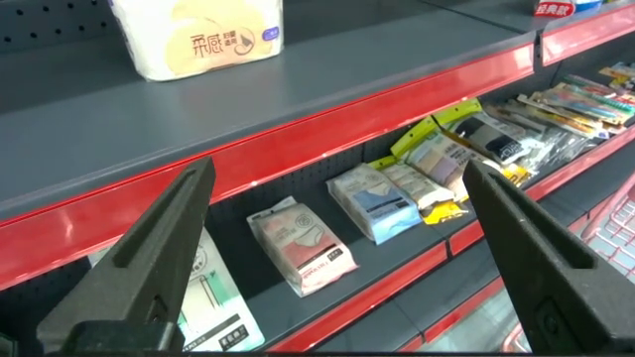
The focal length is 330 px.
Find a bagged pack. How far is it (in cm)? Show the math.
Location: (308, 252)
Endpoints: (274, 263), (326, 225)
Size in the image = √((326 − 274)² + (263 − 225)²) = 64 px
True size ≈ 13.0 cm
Depth = focal length × true size / size in the image = 330 × 13.0 / 64 = 67.0 cm
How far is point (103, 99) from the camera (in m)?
0.31
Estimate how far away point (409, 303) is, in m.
1.00
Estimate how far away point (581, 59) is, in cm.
117.9
